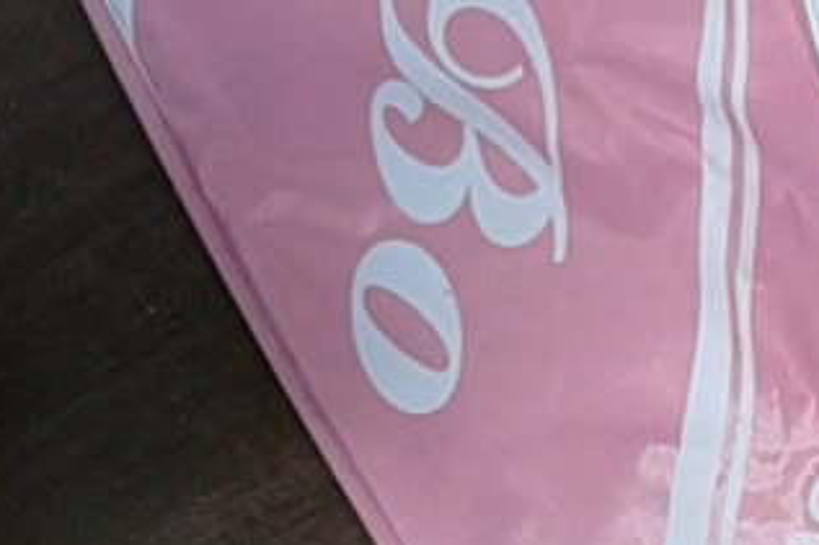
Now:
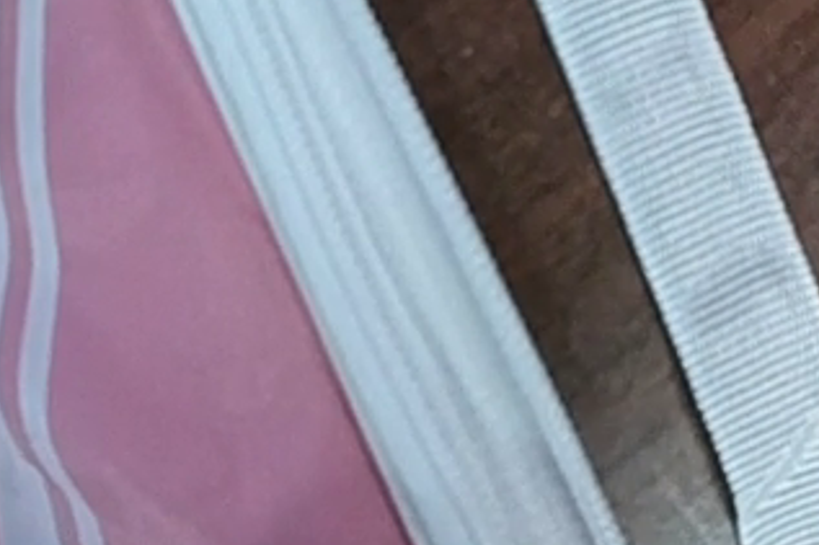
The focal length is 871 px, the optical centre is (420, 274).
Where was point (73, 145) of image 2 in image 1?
[760, 50]
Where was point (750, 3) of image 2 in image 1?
out of view
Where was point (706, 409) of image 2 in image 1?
out of view
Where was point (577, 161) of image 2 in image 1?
out of view
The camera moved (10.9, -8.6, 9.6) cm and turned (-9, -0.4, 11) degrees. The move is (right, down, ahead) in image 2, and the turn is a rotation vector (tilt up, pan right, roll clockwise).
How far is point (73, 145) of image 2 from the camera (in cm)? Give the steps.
Match in image 1: (760, 50)
Lens distortion: too large to triangulate
Estimated depth ≈ 9.1 cm
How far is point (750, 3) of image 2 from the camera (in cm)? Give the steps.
Match in image 1: out of view, so can't triangulate
Estimated depth ≈ 9.6 cm
